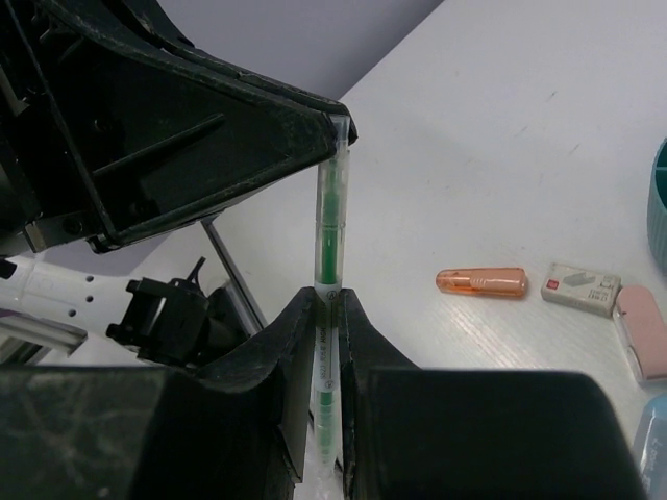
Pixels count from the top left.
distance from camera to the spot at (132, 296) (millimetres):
398
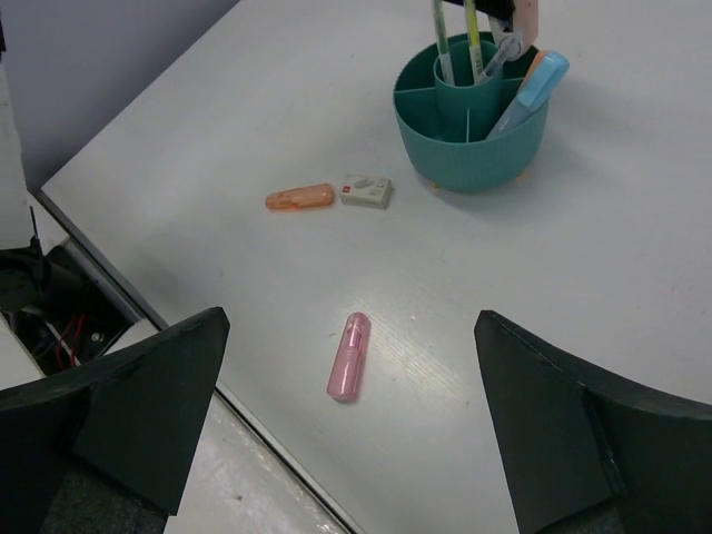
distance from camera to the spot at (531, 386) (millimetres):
99
